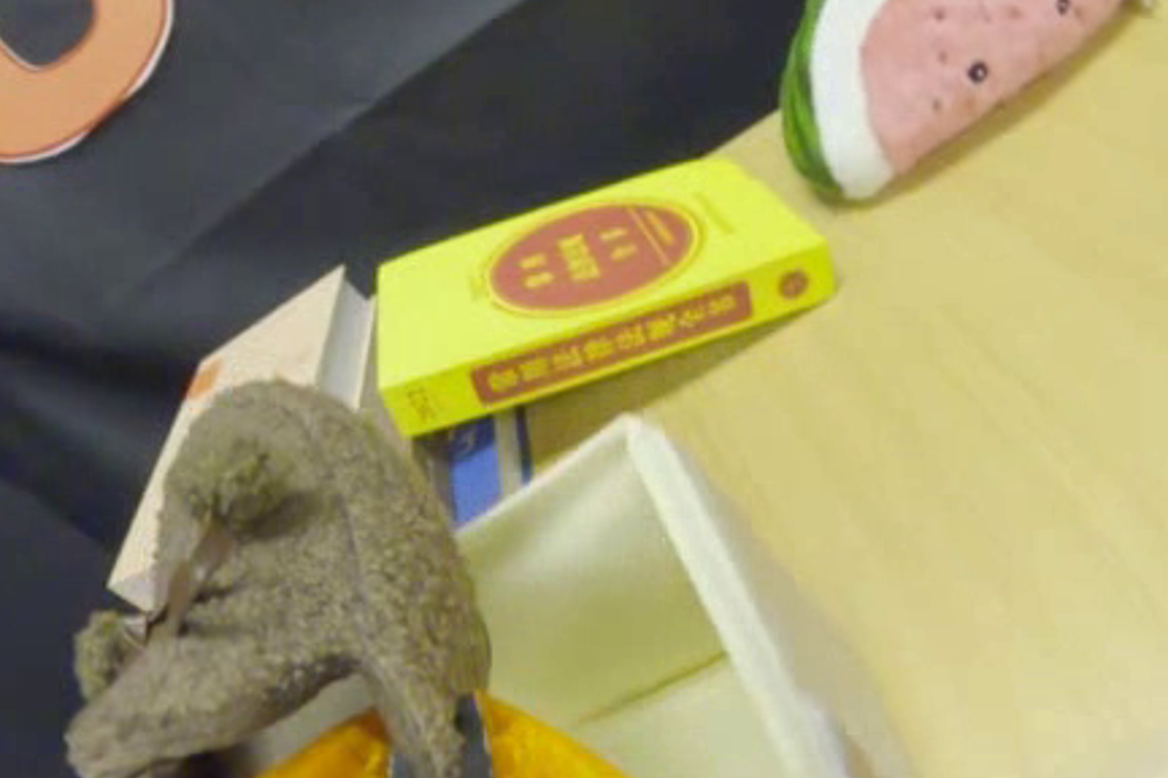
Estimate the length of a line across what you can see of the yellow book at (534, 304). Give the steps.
True size ≈ 26.9 cm
Edges: (377, 356), (798, 218)
Apparent size = √((798 − 377)² + (356 − 218)²) = 443 px
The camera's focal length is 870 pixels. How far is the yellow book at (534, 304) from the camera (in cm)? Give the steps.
Depth = focal length × true size ÷ apparent size = 870 × 26.9 ÷ 443 = 52.8 cm
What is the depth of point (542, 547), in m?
0.27
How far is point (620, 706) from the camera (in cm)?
32.7
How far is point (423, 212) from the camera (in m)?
0.83
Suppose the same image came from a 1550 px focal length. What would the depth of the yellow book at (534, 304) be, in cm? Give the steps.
Depth = focal length × true size ÷ apparent size = 1550 × 26.9 ÷ 443 = 94.1 cm
